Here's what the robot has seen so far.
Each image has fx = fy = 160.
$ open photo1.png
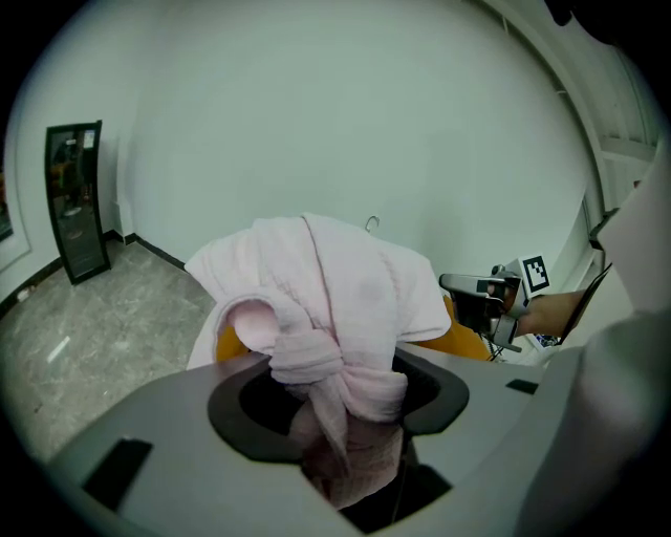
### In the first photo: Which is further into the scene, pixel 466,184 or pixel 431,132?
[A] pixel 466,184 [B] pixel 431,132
A

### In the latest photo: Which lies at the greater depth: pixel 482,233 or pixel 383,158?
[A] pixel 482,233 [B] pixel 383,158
A

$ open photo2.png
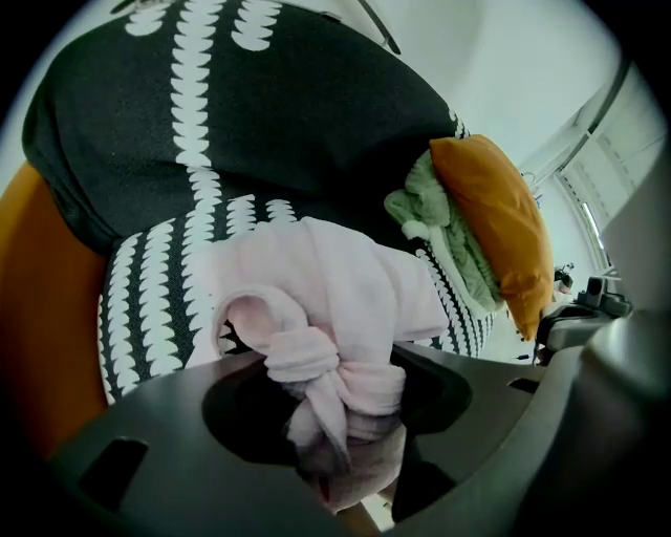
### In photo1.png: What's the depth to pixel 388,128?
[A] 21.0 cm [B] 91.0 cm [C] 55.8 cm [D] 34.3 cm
C

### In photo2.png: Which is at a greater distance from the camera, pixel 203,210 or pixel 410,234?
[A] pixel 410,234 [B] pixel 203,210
A

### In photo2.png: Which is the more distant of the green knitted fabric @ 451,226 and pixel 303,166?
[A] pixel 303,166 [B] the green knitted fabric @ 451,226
B

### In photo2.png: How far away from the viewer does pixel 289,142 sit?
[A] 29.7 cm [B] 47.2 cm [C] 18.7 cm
C

